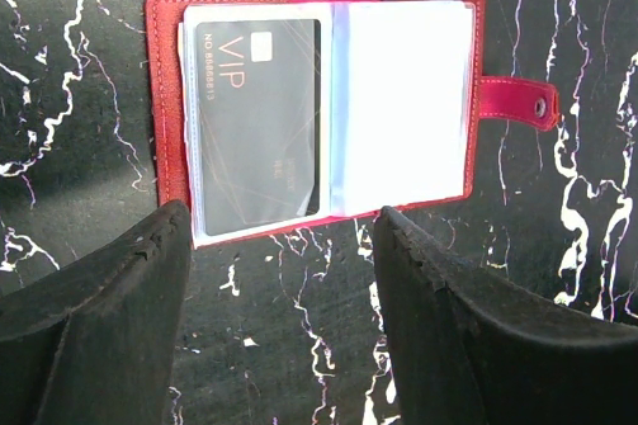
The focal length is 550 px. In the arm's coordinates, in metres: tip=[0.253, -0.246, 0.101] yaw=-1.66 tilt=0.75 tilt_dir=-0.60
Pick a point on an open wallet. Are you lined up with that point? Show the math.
Open wallet: at (165, 91)
Spot straight below the gripper: (204, 152)
Gap right in the picture: about -0.012 m
Gap up in the picture: about 0.023 m
Picture right, in the arm's axes = (cos(yaw), sin(yaw)) = (cos(-1.66), sin(-1.66)) = (-0.089, -0.996)
Picture up, in the arm's axes = (-sin(yaw), cos(yaw)) = (0.996, -0.089)
Move = gap right * picture right + gap up * picture up = -0.012 * (-0.089, -0.996) + 0.023 * (0.996, -0.089) = (0.024, 0.010) m
New position = tip + move = (0.253, -0.246) + (0.024, 0.010) = (0.277, -0.236) m
Distance to move = sqrt(0.024^2 + 0.010^2) = 0.026 m
Lined up (within 0.02 m)? 0.026 >= 0.02, so no
